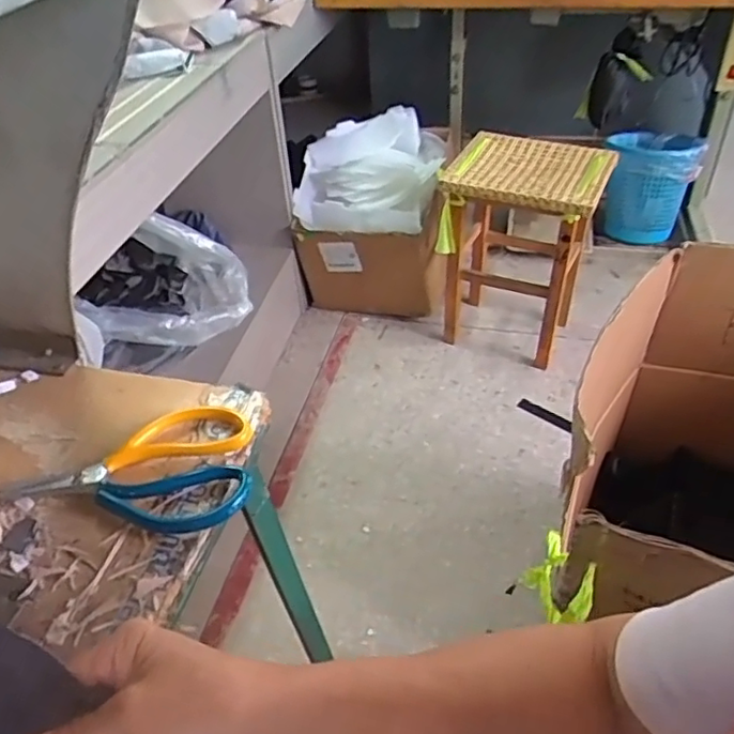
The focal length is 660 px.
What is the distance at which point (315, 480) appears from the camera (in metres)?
1.462

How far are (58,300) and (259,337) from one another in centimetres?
153.3

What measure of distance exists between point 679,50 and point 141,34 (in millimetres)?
1407

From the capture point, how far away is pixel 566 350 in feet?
5.706

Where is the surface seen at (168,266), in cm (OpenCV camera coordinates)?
(-38.6, -19.5, 127.8)

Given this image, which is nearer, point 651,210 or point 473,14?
point 473,14

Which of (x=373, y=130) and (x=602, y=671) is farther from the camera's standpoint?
(x=373, y=130)

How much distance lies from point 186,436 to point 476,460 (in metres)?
1.055

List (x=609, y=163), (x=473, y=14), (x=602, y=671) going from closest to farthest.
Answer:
(x=602, y=671) < (x=609, y=163) < (x=473, y=14)

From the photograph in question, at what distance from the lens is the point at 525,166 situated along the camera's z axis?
1.493 m

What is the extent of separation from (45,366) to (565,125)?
2132 mm

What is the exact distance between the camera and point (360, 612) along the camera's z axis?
122.0 cm

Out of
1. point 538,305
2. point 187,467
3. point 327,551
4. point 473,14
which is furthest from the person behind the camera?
point 538,305

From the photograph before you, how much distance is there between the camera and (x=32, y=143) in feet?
1.437

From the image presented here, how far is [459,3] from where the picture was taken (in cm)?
158.1

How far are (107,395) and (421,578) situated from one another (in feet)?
2.893

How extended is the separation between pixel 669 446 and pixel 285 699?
1077 mm

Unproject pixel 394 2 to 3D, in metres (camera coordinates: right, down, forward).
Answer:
(0.067, -0.896, 1.615)

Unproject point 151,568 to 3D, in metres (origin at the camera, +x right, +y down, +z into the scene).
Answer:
(-0.137, 0.128, 0.418)

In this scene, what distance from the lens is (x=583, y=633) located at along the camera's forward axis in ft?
1.211

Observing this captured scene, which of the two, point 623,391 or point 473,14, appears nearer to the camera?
point 623,391

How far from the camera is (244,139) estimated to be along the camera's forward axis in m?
1.542

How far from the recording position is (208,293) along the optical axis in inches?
52.29
